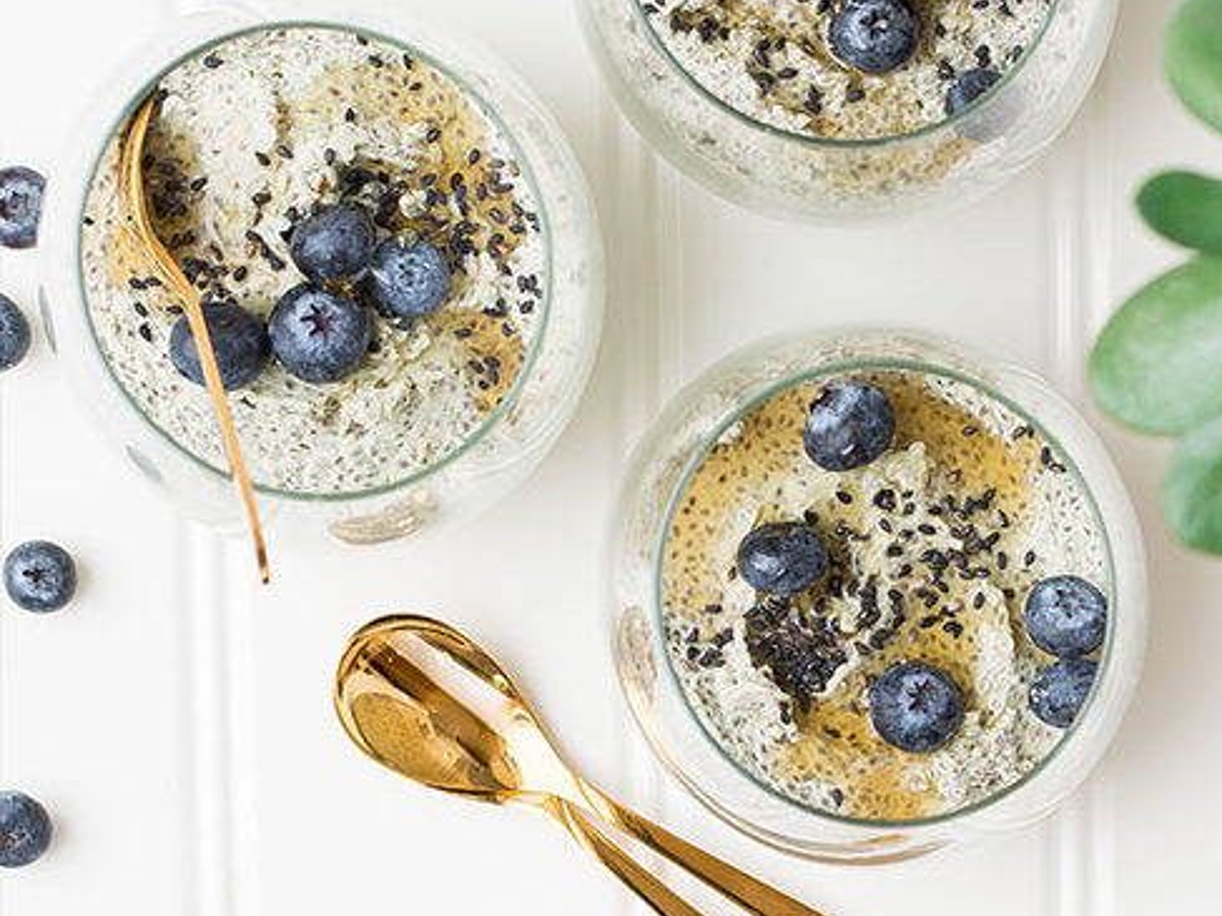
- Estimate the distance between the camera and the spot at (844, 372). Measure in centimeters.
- 56.4 cm.
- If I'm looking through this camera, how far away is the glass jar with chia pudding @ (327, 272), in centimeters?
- 55.5 cm.
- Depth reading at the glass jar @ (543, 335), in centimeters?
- 56.3 cm.
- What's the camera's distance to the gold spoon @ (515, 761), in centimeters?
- 60.6 cm.
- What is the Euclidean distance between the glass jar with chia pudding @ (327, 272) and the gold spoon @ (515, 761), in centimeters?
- 10.5 cm.
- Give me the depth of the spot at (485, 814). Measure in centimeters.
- 61.2 cm.
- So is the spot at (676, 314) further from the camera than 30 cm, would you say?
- Yes.
